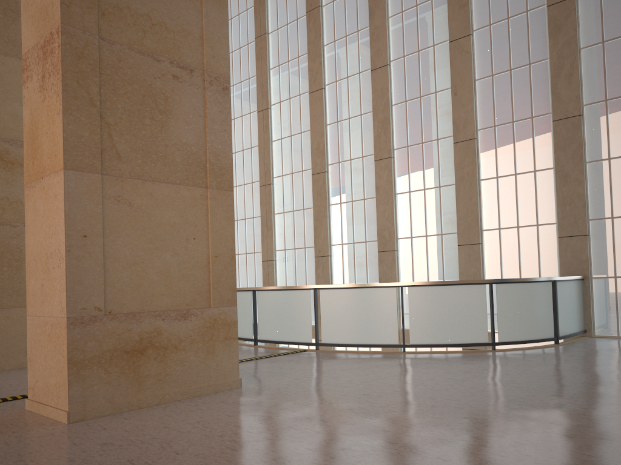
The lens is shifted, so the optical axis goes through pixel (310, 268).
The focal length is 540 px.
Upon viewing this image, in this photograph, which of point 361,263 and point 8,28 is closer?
point 8,28

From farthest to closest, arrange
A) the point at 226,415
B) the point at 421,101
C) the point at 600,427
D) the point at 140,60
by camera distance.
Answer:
the point at 421,101 → the point at 140,60 → the point at 226,415 → the point at 600,427

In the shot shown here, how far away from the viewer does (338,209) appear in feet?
72.1

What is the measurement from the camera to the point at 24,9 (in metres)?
8.46

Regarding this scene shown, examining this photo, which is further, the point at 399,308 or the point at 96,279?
the point at 399,308

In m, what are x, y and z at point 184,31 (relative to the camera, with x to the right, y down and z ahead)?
(-2.14, -4.02, 9.11)

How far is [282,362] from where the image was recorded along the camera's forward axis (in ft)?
40.7

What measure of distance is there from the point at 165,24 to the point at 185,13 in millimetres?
517

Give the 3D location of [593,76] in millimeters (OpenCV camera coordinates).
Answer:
(8158, -5518, 15476)

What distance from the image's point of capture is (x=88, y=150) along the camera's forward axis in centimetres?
775

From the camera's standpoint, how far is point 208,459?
5.63 m

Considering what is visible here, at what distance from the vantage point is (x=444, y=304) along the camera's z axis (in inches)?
522

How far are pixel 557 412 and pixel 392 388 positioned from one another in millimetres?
2700

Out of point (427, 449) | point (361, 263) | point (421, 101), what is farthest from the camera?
point (361, 263)

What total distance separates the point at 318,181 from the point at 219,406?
614 inches

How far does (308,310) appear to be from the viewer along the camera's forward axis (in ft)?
47.9

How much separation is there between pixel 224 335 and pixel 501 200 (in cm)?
1152

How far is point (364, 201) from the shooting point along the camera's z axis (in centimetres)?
2102

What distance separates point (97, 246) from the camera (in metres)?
7.78

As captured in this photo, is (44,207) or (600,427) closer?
(600,427)

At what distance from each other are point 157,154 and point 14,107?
703 cm

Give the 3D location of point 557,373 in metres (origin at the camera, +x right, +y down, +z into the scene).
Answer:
(4.55, 1.95, 9.90)

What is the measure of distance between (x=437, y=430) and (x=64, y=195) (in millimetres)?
5851
